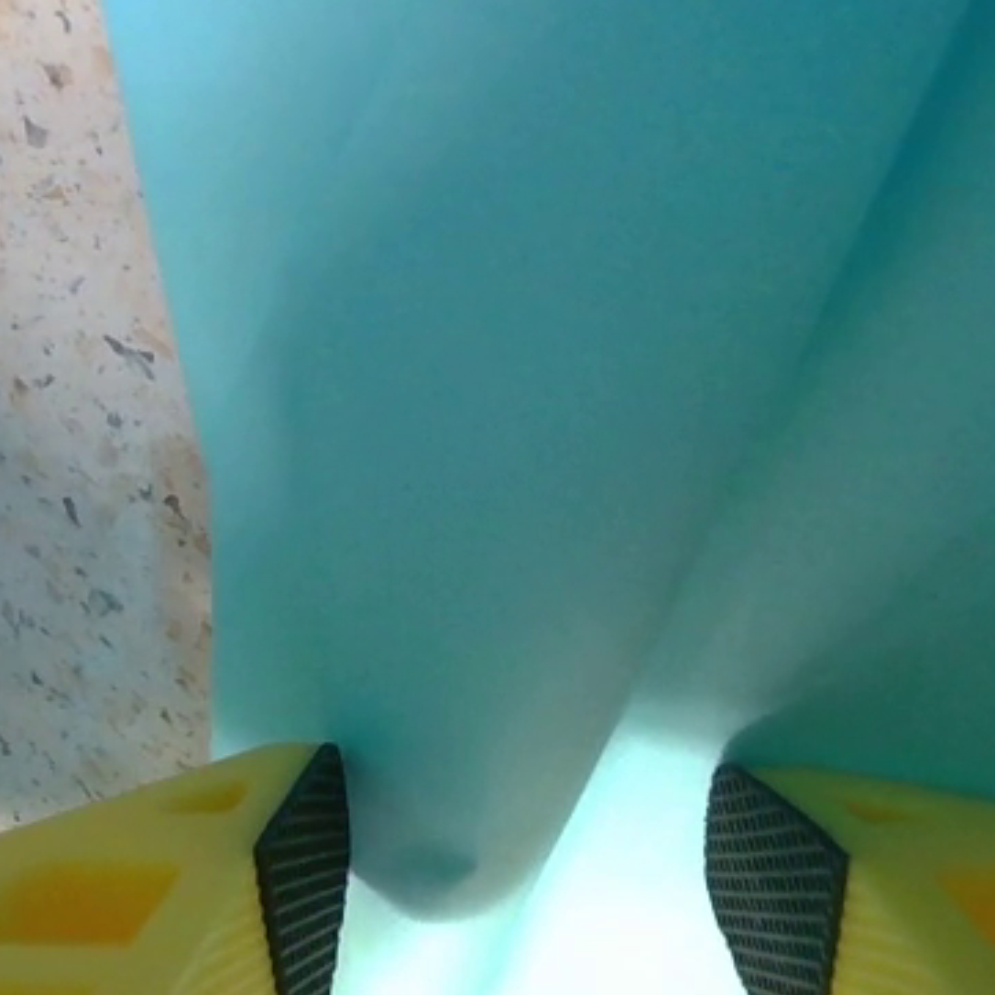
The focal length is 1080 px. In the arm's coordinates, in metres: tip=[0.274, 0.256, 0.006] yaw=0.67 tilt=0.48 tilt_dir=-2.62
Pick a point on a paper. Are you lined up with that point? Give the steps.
Paper: pixel (696, 221)
Where the gripper would land: (568, 770)
Error right in the image ~ 0.010 m
Error up in the image ~ 0.051 m
Image right, in the arm's axes = (cos(yaw), sin(yaw)) = (cos(0.67), sin(0.67)) = (0.784, 0.621)
Image up, in the arm's axes = (-sin(yaw), cos(yaw)) = (-0.621, 0.784)
Move = error right * image right + error up * image up = 0.010 * (0.784, 0.621) + 0.051 * (-0.621, 0.784) = (-0.024, 0.046) m
Target = tip + move = (0.274, 0.256) + (-0.024, 0.046) = (0.250, 0.302) m
Length of the move = sqrt((-0.024)**2 + 0.046**2) = 0.052 m
Lined up (within 0.02 m)? 0.052 >= 0.02, so no
